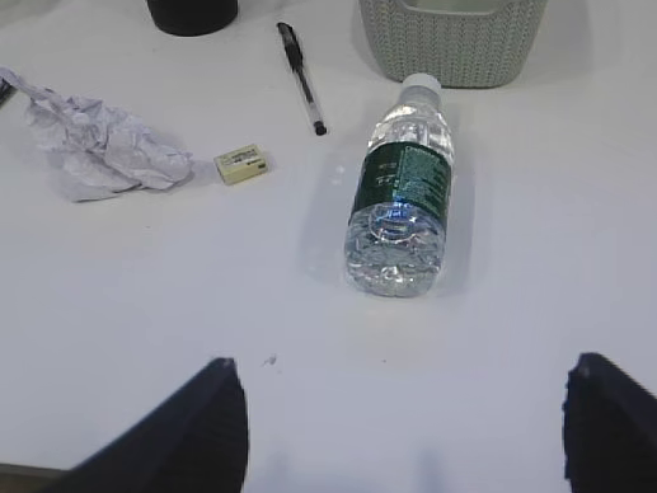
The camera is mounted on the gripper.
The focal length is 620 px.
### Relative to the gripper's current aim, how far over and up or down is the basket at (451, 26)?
right 43mm and up 29mm

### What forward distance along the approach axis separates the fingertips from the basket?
approx. 386mm

